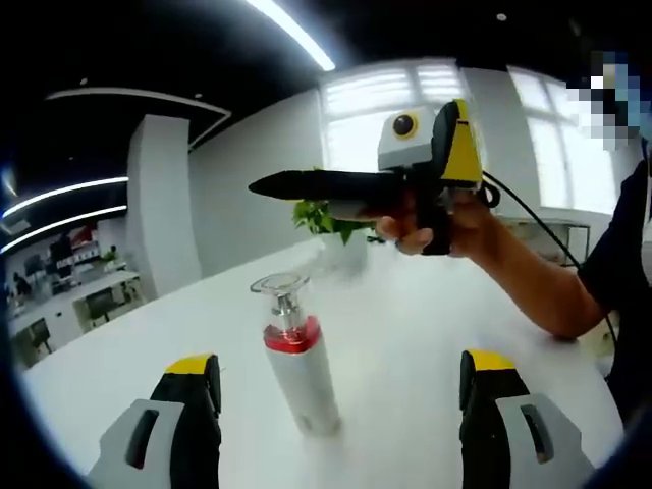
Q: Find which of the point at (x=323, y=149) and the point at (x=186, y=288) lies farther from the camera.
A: The point at (x=323, y=149)
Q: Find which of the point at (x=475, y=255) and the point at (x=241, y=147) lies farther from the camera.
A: The point at (x=241, y=147)
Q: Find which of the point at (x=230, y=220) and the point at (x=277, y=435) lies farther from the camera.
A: The point at (x=230, y=220)
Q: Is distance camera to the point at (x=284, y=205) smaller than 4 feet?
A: Nope
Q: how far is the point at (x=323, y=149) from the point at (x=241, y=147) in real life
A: 4.3 feet
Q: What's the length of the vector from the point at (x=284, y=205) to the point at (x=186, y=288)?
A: 6.5 feet
